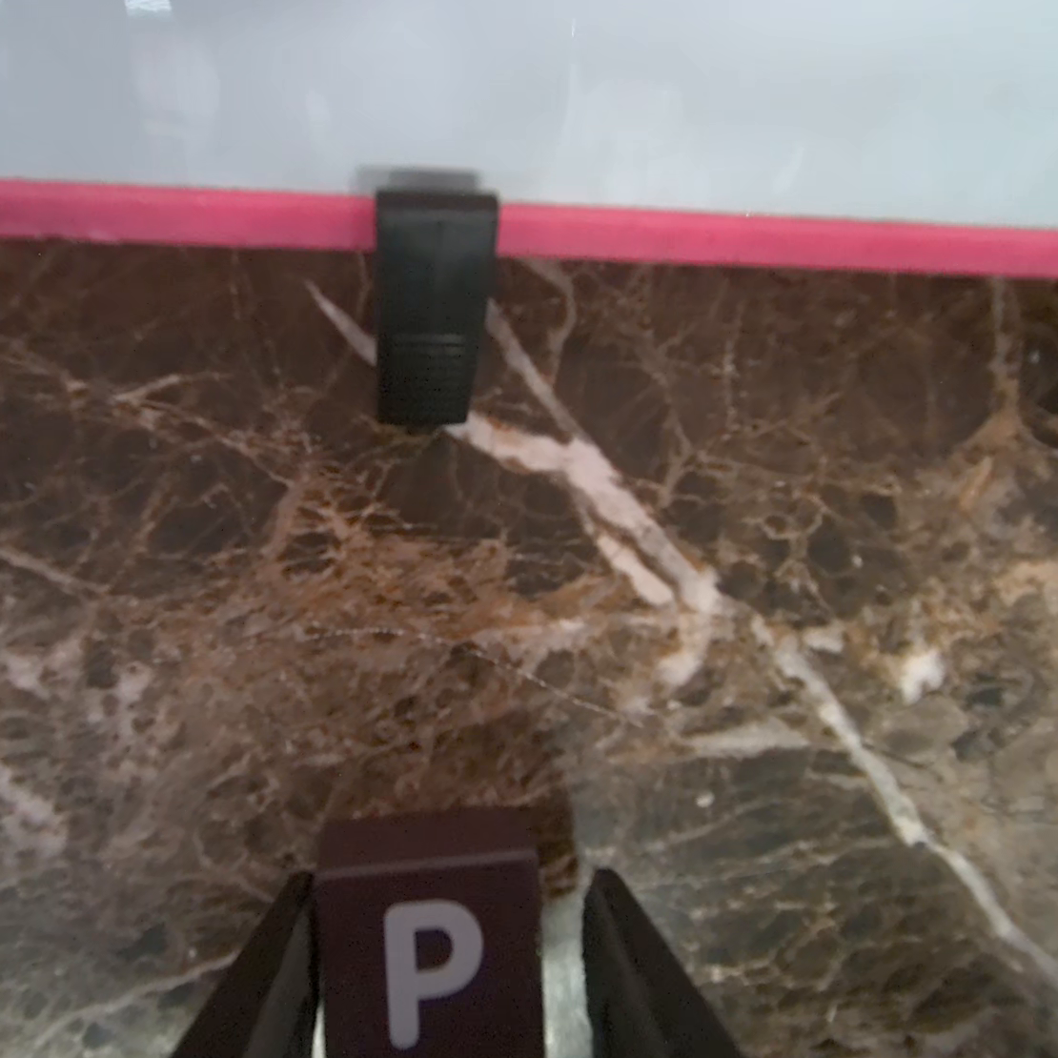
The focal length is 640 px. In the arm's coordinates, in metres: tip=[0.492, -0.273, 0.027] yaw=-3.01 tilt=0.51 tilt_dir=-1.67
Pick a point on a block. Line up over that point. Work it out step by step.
Block: at (423, 883)
Going straight down, the gripper lands at: (449, 906)
Offset right in the picture ≈ -0.004 m
Offset up in the picture ≈ 0.009 m
Picture right, in the arm's axes = (cos(yaw), sin(yaw)) = (cos(-3.01), sin(-3.01)) = (-0.991, -0.131)
Picture up, in the arm's axes = (-sin(yaw), cos(yaw)) = (0.131, -0.991)
Move = offset right × picture right + offset up × picture up = -0.004 × (-0.991, -0.131) + 0.009 × (0.131, -0.991) = (0.005, -0.008) m
Target = tip + move = (0.492, -0.273) + (0.005, -0.008) = (0.497, -0.281) m
Length of the move = √(0.005² + (-0.008)²) = 0.009 m
Already lined up (within 0.02 m)? 0.009 < 0.02, so yes
